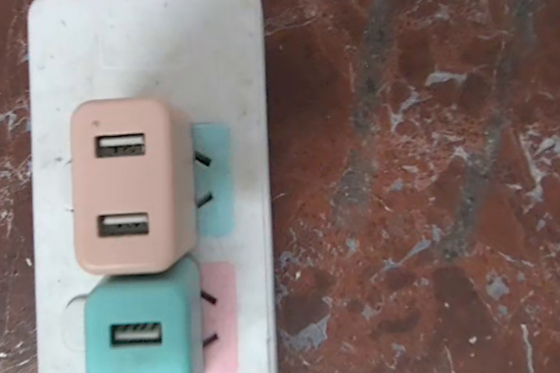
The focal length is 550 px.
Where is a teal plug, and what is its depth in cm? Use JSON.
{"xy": [141, 366], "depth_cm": 13.3}
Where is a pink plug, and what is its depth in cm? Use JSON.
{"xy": [128, 187], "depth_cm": 13.4}
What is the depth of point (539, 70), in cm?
20.4
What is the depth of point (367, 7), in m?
0.208
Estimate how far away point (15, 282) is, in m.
0.212
